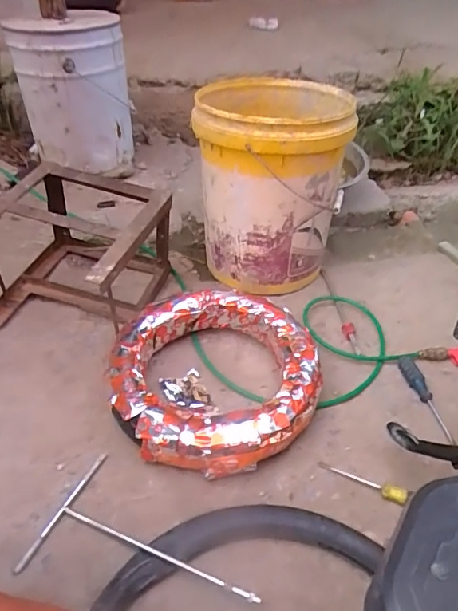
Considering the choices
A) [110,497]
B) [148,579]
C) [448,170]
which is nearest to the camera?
[148,579]

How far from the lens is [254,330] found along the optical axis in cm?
90.2

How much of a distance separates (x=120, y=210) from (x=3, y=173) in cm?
34.1

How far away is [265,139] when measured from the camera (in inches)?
31.61

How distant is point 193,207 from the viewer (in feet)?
4.281

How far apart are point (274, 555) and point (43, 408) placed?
1.425 ft

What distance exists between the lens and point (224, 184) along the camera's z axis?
92.4 cm

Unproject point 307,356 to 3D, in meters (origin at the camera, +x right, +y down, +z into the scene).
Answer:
(0.132, 0.087, 0.794)

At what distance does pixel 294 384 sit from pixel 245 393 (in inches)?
4.73

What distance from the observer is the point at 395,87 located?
1788 mm

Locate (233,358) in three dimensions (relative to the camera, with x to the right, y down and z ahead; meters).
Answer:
(0.008, 0.102, 0.904)

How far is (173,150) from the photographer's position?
5.357 feet

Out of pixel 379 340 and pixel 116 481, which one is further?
pixel 379 340

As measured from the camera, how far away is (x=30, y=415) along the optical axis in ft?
2.538

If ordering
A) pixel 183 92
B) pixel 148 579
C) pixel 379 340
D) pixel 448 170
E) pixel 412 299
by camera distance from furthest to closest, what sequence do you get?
pixel 448 170
pixel 183 92
pixel 412 299
pixel 379 340
pixel 148 579

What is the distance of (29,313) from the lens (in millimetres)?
974

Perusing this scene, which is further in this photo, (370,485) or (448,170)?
(448,170)

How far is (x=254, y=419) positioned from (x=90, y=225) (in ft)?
1.478

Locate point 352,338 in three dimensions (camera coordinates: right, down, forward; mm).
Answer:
(244, 65, 931)

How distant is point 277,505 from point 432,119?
5.108 feet

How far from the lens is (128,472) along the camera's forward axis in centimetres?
70.8

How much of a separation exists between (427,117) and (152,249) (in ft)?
3.900

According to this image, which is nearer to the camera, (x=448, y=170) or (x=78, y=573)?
(x=78, y=573)
